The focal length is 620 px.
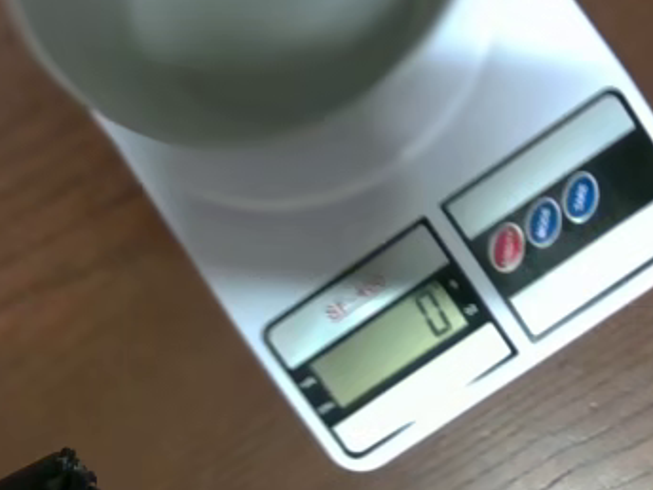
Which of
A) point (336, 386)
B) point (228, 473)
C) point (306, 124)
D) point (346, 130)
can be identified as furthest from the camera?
point (228, 473)

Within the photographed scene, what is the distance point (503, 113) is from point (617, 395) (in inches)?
4.13

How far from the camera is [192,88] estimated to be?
195 mm

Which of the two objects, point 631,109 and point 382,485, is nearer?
point 631,109

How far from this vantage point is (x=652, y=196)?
0.189m

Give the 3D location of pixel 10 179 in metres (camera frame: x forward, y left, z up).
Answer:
(0.254, 0.122, 0.025)

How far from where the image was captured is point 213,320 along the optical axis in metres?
0.234

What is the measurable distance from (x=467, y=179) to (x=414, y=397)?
0.074 m

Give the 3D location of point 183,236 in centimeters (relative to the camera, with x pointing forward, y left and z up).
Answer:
(21.4, 4.7, 0.3)

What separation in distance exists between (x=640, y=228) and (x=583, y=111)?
0.042m

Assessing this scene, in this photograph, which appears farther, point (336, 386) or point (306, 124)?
point (336, 386)

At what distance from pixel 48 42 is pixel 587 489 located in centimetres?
21.2

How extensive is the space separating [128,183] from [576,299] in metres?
0.169

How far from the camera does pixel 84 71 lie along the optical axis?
0.165 meters

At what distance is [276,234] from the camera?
0.207m

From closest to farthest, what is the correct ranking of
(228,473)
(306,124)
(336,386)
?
1. (306,124)
2. (336,386)
3. (228,473)

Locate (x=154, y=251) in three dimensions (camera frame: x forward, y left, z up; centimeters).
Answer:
(24.0, 6.4, -0.3)

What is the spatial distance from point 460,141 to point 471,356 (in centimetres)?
7.0

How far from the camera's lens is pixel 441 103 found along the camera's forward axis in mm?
189

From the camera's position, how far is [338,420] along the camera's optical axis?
0.205 meters

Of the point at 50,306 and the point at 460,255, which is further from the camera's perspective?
the point at 50,306

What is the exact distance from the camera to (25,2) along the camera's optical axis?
16.2cm

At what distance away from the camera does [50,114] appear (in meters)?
0.252
